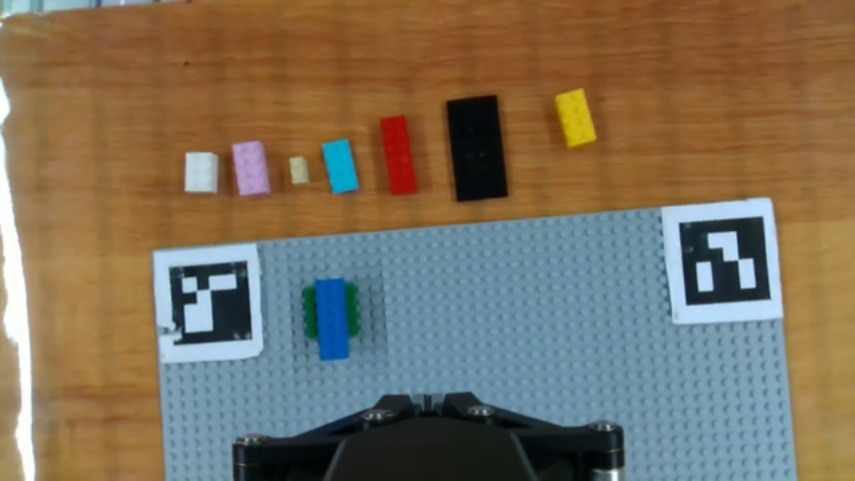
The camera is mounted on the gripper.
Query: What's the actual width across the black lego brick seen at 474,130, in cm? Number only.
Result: 3.1
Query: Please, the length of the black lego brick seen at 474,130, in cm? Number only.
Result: 6.3
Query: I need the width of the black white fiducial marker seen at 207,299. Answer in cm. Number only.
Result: 6.5
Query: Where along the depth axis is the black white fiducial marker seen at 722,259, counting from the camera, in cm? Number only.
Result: 36.4
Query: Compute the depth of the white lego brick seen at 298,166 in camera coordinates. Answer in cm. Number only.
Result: 37.4
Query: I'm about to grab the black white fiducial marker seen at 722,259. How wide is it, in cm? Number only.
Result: 6.4
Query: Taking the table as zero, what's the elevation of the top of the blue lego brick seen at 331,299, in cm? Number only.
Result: 2.4
